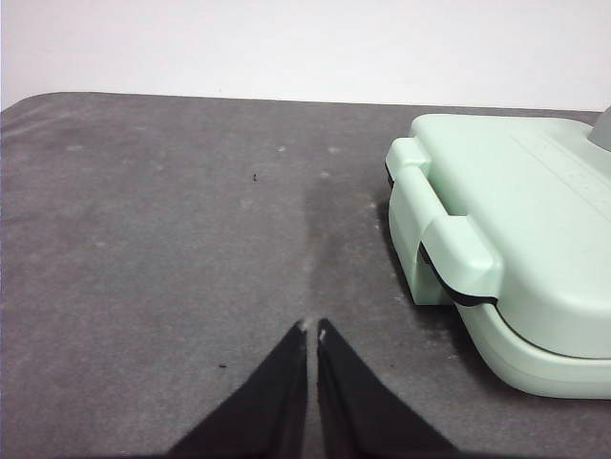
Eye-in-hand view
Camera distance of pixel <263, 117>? 62.4 centimetres.
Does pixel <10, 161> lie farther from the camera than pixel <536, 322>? Yes.
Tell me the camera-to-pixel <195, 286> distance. 31.3 centimetres.
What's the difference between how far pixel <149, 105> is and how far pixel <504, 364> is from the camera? 42.0 centimetres.
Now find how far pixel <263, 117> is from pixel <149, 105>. 17.2 centimetres.
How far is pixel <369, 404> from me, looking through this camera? 7.8 centimetres.
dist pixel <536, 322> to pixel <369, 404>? 15.2 centimetres.
